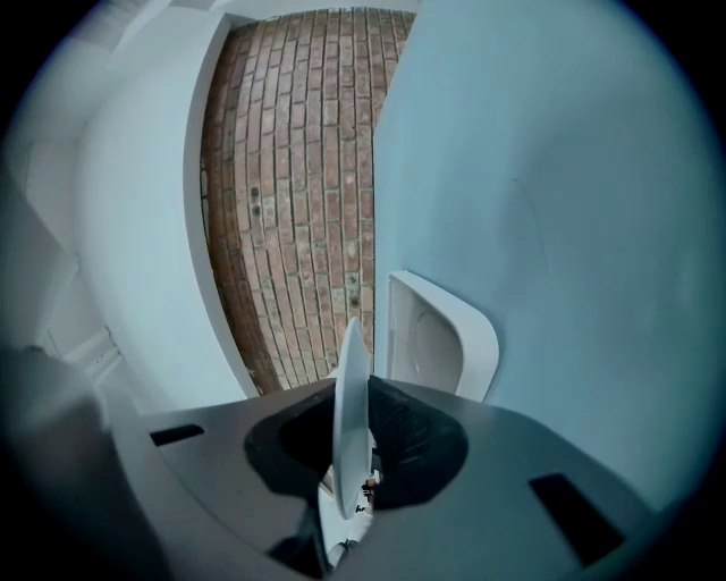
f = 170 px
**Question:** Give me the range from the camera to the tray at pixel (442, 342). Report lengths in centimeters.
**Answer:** 13.2

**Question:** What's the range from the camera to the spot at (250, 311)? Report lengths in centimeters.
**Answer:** 69.4

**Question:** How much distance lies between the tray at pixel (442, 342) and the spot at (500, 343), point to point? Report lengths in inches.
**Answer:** 1.8

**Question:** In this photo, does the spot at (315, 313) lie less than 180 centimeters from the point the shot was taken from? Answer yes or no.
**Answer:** yes

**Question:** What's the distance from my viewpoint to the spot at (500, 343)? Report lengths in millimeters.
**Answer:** 95

